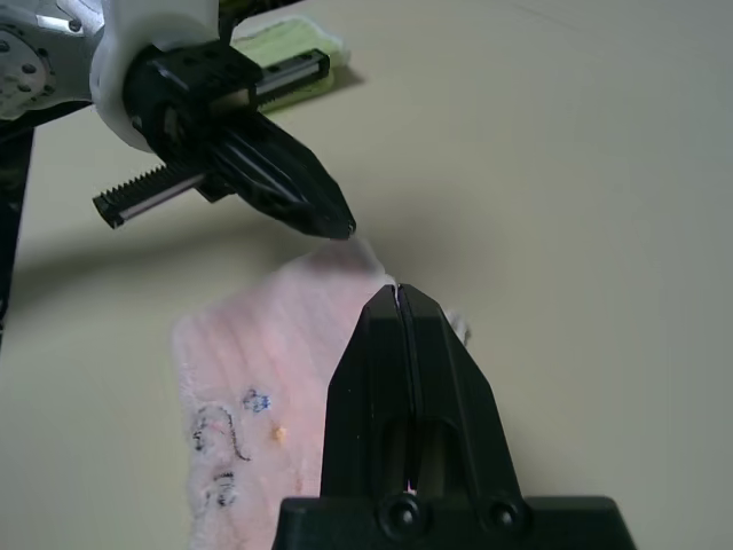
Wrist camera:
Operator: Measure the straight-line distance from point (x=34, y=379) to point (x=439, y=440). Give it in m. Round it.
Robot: 0.29 metres
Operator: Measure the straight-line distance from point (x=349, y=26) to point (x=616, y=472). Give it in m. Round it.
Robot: 0.49 metres
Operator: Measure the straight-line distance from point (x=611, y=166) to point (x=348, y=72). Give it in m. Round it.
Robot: 0.26 metres
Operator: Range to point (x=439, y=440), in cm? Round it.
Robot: 9 centimetres
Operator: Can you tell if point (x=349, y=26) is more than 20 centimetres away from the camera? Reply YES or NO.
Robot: YES
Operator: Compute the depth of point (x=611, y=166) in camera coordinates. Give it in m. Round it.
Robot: 0.29 metres
